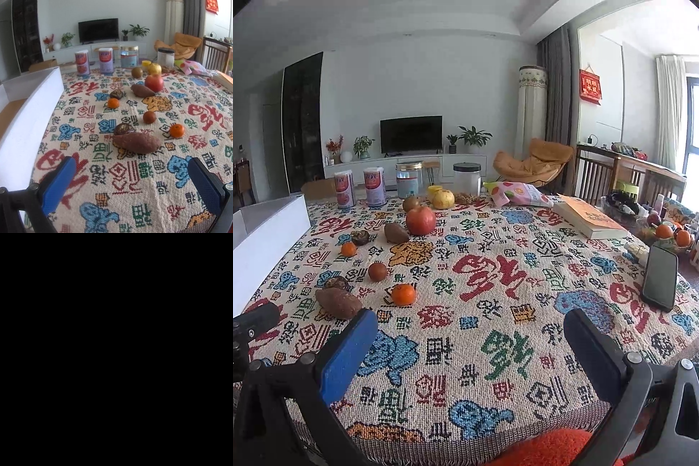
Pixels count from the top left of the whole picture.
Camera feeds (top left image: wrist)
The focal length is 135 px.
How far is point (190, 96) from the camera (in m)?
0.443
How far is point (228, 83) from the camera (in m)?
0.514
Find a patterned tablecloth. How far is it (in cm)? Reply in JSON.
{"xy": [144, 193], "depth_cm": 19.4}
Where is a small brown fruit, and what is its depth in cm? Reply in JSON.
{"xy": [149, 117], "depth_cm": 31.5}
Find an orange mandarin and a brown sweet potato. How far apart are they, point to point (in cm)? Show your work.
Orange mandarin: at (177, 130), depth ≈ 28.0 cm
Brown sweet potato: at (136, 142), depth ≈ 24.3 cm
Offset across the image ≈ 9.1 cm
Depth offset = 28.0 - 24.3 = 3.7 cm
Distance = √(offset across the image² + depth offset²) = √(9.1² + 3.7²) = 9.8 cm
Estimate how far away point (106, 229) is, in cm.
14.5
